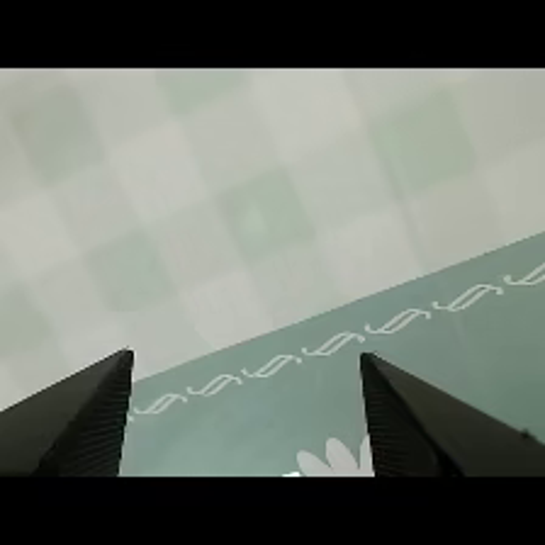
The point at (220, 441) appears at a camera distance of 33.6 centimetres.
The camera depth at the point at (18, 139) is 29.6 centimetres.
The camera is separated from the point at (208, 263) by 30.2 centimetres.
The distance between the lens and the point at (183, 351) is 32.1 centimetres.
